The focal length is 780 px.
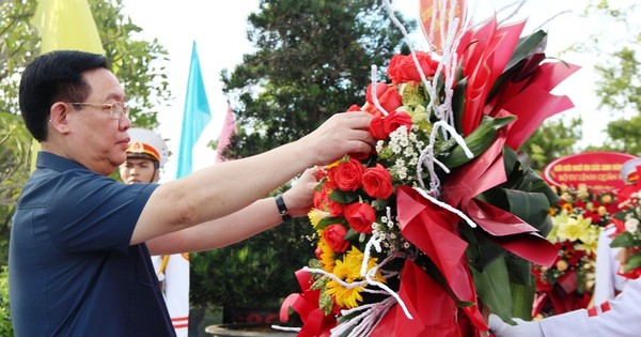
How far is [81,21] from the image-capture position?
5.68 metres

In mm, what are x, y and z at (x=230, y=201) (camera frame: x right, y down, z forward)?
(-232, 85, 2000)

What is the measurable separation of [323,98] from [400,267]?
469 cm

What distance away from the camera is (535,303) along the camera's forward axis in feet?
22.6

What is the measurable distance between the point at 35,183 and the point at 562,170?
8.65 metres

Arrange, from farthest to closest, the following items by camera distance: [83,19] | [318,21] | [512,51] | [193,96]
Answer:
[193,96]
[318,21]
[83,19]
[512,51]

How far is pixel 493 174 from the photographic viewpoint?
182cm

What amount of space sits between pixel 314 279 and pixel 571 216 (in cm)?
514

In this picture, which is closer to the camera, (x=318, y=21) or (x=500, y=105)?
(x=500, y=105)

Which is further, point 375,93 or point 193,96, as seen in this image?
point 193,96

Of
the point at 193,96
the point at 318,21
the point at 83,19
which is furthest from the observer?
the point at 193,96

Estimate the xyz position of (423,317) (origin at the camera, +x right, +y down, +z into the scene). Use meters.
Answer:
(0.26, 0.37, 1.94)

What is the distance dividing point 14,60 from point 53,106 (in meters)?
6.78

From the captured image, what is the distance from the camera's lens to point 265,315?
649cm

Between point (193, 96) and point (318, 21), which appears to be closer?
point (318, 21)

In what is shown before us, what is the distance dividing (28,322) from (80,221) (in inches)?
13.9

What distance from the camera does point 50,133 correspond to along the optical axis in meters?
2.34

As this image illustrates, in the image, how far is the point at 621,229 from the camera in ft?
17.6

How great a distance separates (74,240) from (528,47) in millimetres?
1302

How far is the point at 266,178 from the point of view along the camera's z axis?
1984 mm

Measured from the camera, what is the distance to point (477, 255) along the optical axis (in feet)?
6.40

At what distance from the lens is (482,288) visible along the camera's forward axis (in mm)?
1965

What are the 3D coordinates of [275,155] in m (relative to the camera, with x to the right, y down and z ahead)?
(-0.12, -0.03, 2.01)
